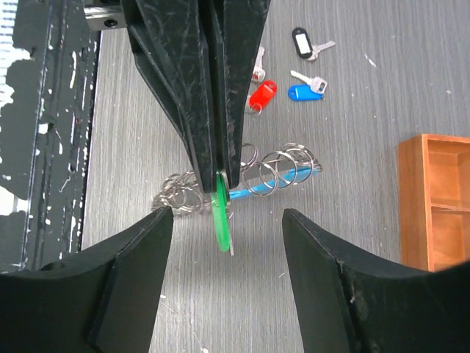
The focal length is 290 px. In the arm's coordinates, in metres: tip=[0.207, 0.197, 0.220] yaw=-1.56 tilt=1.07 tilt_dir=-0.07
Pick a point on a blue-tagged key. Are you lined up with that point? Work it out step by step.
Blue-tagged key: at (299, 92)
Going straight down, the gripper lands at: (226, 214)
Gap right in the image: about 0.122 m
Gap up in the image: about 0.177 m
Image right, in the arm's axes = (cos(yaw), sin(yaw)) = (cos(-1.56), sin(-1.56)) = (0.011, -1.000)
Image up, in the arm's axes = (-sin(yaw), cos(yaw)) = (1.000, 0.011)
Move = gap right * image right + gap up * image up = 0.122 * (0.011, -1.000) + 0.177 * (1.000, 0.011) = (0.178, -0.120) m
Goal = tip + move = (0.207, 0.197) + (0.178, -0.120) = (0.385, 0.077) m
Length of the move = sqrt(0.178^2 + (-0.120)^2) = 0.215 m
Lined up (within 0.02 m)? 0.215 >= 0.02, so no
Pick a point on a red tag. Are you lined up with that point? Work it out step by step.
Red tag: at (263, 95)
Going straight down, the gripper lands at: (226, 214)
Gap right in the image: about 0.072 m
Gap up in the image: about 0.169 m
Image right, in the arm's axes = (cos(yaw), sin(yaw)) = (cos(-1.56), sin(-1.56)) = (0.011, -1.000)
Image up, in the arm's axes = (-sin(yaw), cos(yaw)) = (1.000, 0.011)
Move = gap right * image right + gap up * image up = 0.072 * (0.011, -1.000) + 0.169 * (1.000, 0.011) = (0.170, -0.070) m
Goal = tip + move = (0.207, 0.197) + (0.170, -0.070) = (0.377, 0.127) m
Length of the move = sqrt(0.170^2 + (-0.070)^2) = 0.184 m
Lined up (within 0.02 m)? 0.184 >= 0.02, so no
